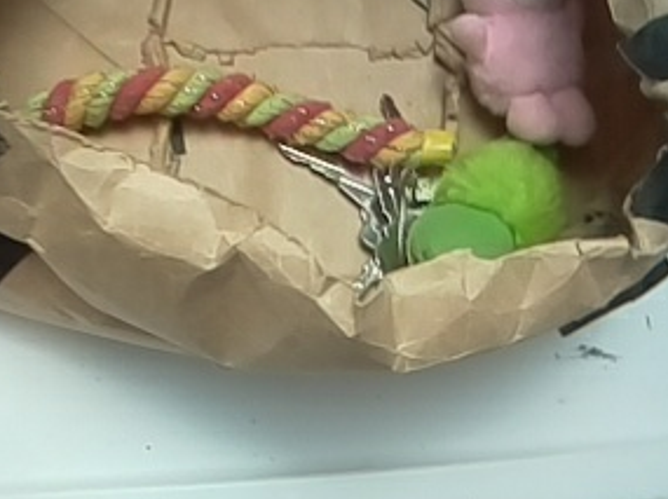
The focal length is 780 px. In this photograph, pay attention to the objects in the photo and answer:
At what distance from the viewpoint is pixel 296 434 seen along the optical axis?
27.5 cm

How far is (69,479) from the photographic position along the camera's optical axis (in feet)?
0.852

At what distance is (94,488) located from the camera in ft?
0.854

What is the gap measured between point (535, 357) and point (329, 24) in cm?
15.1

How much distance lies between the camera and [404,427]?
0.924 ft

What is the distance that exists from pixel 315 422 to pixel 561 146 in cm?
13.1

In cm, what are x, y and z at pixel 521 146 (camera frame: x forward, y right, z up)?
(28.7, 6.5, 3.5)

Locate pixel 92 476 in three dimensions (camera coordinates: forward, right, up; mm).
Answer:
(261, -85, -80)

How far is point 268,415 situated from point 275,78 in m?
0.132

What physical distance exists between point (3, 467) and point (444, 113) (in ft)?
0.700

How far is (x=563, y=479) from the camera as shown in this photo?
0.287 metres

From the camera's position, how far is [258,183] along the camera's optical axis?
29.7cm

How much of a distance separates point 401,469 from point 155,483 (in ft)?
0.291

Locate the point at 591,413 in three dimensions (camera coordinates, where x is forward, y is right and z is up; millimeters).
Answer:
(294, 95, -60)

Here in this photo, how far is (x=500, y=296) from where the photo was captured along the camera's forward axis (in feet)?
0.642

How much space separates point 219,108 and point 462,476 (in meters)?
0.161

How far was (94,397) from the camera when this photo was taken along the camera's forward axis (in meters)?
0.267

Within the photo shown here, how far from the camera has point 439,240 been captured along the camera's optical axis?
0.917ft
